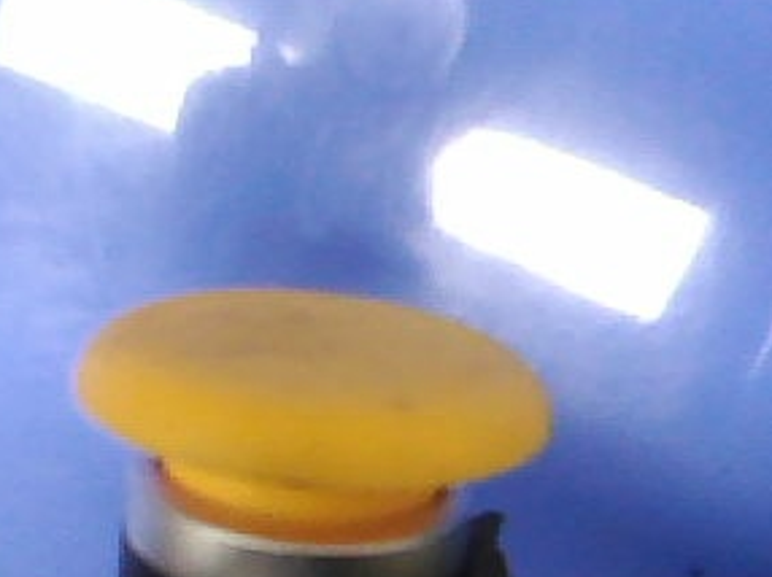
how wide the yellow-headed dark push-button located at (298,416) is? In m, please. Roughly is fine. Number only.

0.04

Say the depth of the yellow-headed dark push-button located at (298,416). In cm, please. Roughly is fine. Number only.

10

